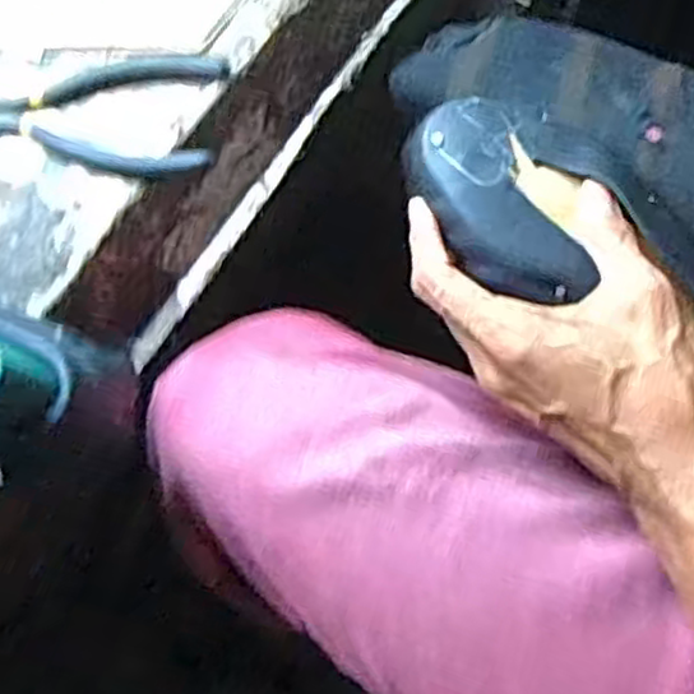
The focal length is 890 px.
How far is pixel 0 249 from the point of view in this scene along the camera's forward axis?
1.482ft

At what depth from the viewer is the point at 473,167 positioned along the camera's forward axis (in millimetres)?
408

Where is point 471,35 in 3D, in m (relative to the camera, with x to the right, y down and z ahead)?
(0.074, -0.185, 0.503)

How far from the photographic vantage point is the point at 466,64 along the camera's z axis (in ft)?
1.623

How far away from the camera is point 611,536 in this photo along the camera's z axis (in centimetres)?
40.9

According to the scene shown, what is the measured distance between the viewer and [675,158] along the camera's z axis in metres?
0.439

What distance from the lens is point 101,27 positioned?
0.475 m

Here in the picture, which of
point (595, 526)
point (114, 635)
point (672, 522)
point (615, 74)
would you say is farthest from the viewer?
point (114, 635)

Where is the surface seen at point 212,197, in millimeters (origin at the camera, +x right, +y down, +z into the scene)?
(-73, -84, 494)

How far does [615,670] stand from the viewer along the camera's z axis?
0.385 metres

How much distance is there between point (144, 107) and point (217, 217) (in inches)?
2.79

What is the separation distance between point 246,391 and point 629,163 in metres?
0.220

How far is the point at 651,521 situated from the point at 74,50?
370mm

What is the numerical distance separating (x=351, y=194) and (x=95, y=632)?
474 mm

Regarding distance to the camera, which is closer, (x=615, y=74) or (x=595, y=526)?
(x=595, y=526)

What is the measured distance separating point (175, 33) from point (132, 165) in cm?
8.3

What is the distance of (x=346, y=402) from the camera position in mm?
422

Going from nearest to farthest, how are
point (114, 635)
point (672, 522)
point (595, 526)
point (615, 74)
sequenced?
point (672, 522)
point (595, 526)
point (615, 74)
point (114, 635)

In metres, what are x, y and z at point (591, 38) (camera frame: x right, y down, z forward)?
(0.142, -0.179, 0.486)

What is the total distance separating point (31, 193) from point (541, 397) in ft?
0.888

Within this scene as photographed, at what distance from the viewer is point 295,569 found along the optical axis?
422mm

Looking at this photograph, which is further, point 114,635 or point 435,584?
point 114,635

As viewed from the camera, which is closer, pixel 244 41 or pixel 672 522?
pixel 672 522
